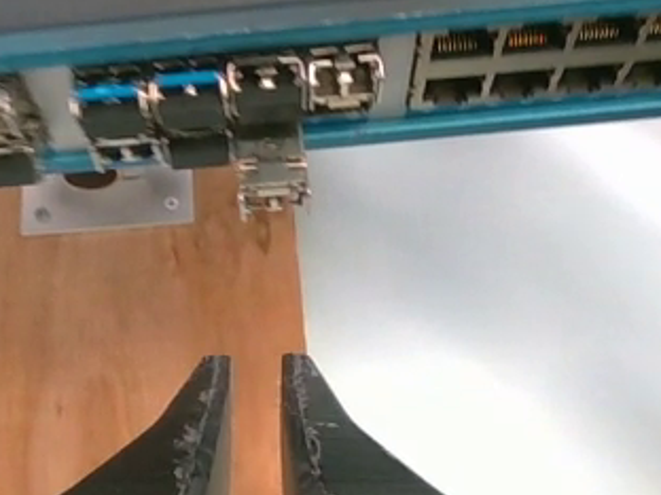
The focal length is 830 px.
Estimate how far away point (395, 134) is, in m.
0.18
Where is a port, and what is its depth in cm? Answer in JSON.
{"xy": [452, 89], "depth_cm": 17.4}
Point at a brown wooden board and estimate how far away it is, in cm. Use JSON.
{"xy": [47, 345], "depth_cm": 44.2}
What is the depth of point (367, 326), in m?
0.45
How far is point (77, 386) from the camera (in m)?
0.43
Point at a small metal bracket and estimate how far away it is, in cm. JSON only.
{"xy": [145, 197], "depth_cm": 48.0}
